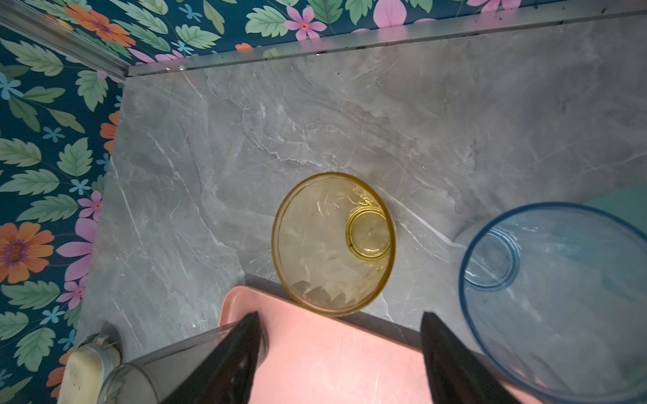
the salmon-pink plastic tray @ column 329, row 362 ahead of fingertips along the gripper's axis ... 0.10 m
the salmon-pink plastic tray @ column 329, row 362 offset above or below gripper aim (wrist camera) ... 0.20 m down
